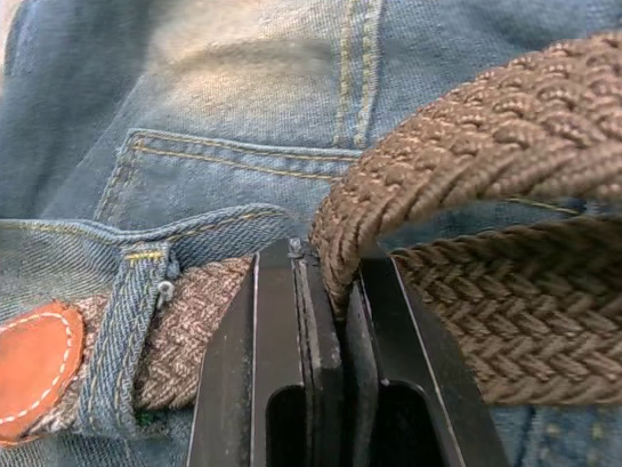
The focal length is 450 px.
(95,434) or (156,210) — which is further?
(156,210)

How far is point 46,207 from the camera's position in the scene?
0.552 ft

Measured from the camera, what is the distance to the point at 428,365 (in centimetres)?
6.1

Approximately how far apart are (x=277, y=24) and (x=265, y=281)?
0.346 ft

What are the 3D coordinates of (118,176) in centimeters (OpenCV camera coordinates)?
(-6.6, -1.9, 15.0)

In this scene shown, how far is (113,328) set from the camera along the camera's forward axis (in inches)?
3.88

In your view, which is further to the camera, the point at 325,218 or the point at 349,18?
the point at 349,18

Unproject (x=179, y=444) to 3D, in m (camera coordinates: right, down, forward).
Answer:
(-0.029, 0.046, 0.097)

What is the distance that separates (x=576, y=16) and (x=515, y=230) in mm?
52

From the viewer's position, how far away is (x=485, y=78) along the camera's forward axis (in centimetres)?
7.0

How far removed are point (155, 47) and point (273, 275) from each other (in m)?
0.150

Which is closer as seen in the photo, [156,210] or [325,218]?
[325,218]

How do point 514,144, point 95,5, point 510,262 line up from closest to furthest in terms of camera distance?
point 514,144 < point 510,262 < point 95,5

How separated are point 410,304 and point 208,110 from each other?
0.359ft

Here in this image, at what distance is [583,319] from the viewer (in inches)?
3.07

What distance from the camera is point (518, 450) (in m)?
0.078

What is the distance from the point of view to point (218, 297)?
10.0 centimetres

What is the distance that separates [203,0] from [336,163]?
4.33 inches

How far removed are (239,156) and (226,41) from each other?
0.049 m

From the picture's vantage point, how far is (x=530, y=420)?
0.078 metres

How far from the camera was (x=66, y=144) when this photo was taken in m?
0.181

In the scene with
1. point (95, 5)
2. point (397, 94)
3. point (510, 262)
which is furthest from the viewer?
point (95, 5)

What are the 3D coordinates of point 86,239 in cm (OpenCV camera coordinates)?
(-6.5, 0.2, 12.8)
